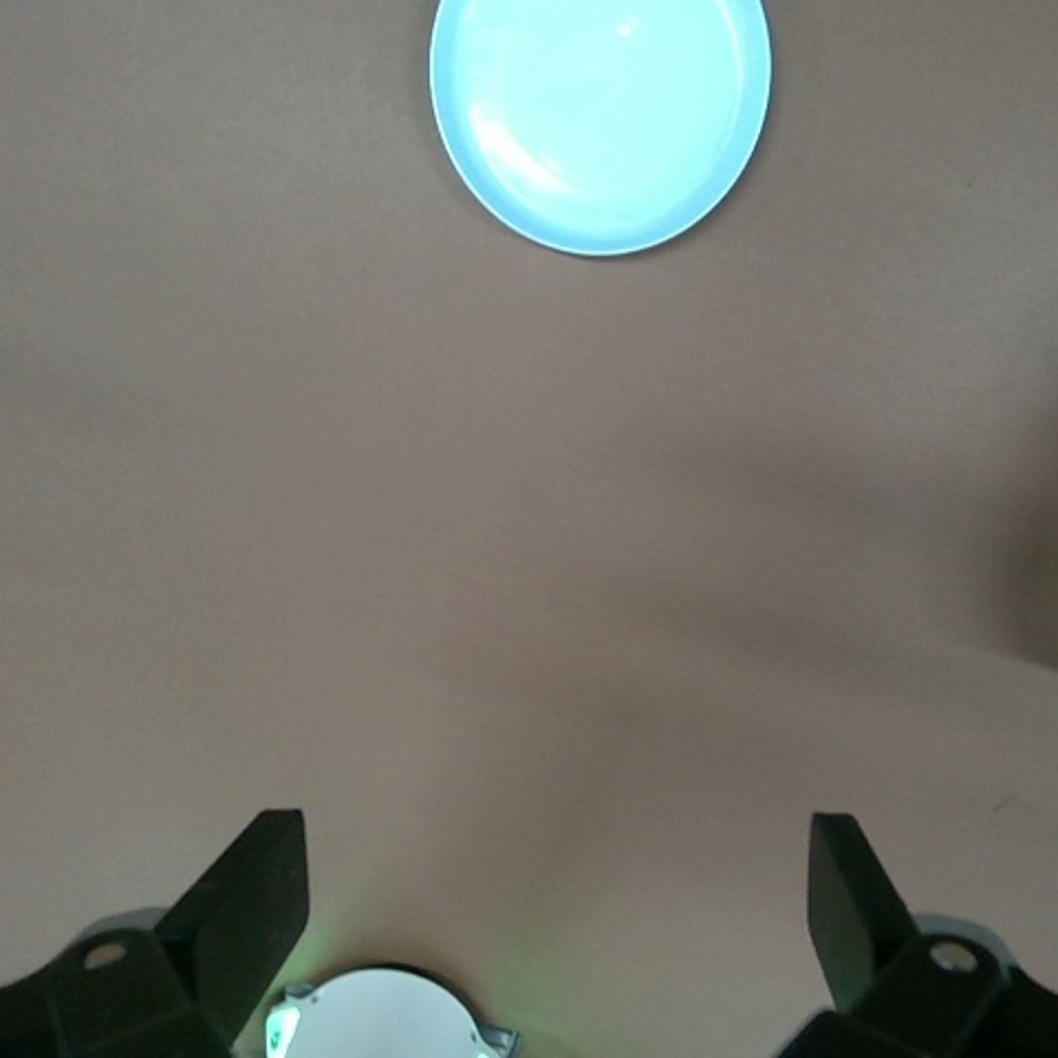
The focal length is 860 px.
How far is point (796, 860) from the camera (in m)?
0.630
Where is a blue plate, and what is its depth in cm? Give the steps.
Pixel: (596, 120)
Edge pixels: (439, 127), (759, 127)
Size in pixels = 759 - 439 = 320 px
Real size ≈ 17.8 cm
Distance = focal length * real size / size in pixels = 860 * 17.8 / 320 = 47.8 cm
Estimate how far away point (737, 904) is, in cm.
64.1
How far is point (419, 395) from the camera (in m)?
0.530
